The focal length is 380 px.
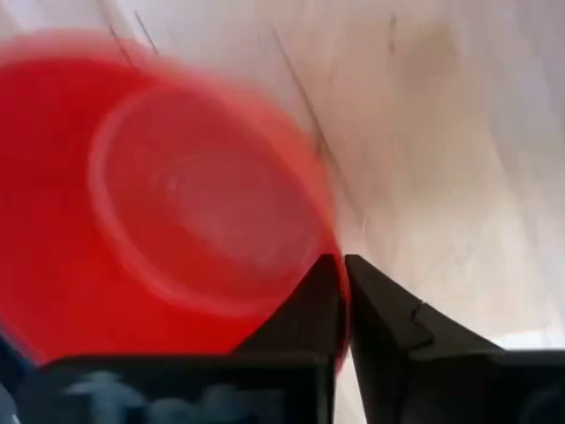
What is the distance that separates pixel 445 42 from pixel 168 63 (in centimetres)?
8.7

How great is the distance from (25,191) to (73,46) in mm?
54

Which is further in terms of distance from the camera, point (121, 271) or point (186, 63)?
point (121, 271)

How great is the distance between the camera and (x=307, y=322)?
0.221ft

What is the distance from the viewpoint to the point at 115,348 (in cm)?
13.7

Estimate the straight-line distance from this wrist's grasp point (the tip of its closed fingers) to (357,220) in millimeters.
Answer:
25

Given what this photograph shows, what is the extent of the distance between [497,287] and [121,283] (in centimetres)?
13.4

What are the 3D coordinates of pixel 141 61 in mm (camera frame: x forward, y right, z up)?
(135, -48, 51)

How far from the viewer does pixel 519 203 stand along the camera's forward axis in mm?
105

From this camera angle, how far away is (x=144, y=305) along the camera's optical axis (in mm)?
149

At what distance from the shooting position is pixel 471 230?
114 mm

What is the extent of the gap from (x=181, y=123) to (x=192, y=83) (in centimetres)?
1.3

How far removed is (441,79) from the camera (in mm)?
100

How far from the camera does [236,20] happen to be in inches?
4.57

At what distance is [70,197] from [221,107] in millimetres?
66

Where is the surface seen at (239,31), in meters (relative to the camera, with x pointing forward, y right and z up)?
(0.117, -0.013, 0.055)

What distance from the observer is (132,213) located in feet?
0.484

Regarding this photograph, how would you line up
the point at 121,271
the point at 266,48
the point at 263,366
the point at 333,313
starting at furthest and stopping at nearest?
1. the point at 121,271
2. the point at 266,48
3. the point at 333,313
4. the point at 263,366

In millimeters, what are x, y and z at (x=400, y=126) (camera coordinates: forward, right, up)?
(110, 35, 25)

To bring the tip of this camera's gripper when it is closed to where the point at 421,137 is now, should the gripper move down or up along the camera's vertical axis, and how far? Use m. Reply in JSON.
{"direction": "up", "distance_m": 0.040}

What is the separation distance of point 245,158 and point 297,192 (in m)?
0.020

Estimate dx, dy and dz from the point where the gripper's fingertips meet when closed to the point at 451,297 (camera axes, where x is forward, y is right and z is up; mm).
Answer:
(18, 38, -11)

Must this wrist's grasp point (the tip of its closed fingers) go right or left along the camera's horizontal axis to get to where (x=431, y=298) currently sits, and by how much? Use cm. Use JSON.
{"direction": "right", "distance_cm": 3.2}

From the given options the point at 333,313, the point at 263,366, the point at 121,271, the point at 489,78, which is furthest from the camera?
the point at 121,271

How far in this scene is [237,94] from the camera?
0.123m

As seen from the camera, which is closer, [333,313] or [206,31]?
[333,313]
